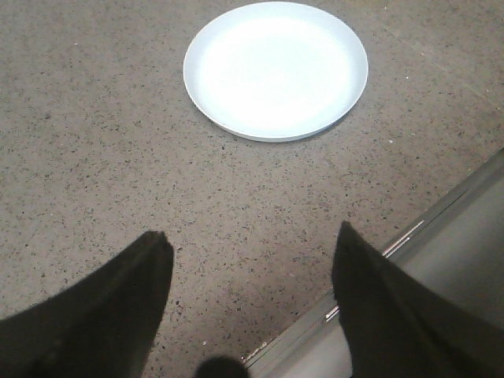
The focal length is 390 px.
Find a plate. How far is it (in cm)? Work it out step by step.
Pixel: (276, 70)
Opposite edges: (183, 71), (367, 71)
Size in the image = 367 - 183 = 184 px
Real size ≈ 18.1 cm
Depth = focal length · real size / size in the image = 390 · 18.1 / 184 = 38.4 cm
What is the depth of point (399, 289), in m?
0.08
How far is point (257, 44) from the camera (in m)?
0.42
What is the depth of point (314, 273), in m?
0.30
